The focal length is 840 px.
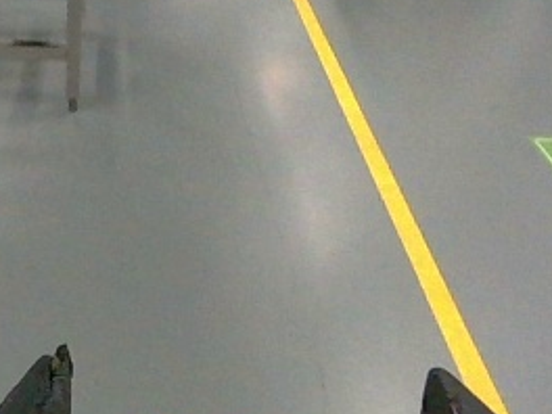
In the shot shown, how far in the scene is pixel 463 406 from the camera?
0.092 metres

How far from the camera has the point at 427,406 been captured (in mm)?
98

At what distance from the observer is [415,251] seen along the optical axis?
6.463 feet

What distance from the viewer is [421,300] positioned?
1.819 m

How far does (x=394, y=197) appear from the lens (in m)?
2.151

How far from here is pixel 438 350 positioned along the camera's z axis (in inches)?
66.97

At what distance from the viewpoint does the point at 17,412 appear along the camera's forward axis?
8.1 centimetres

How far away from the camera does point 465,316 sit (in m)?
1.805

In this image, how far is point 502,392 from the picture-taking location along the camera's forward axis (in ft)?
5.393
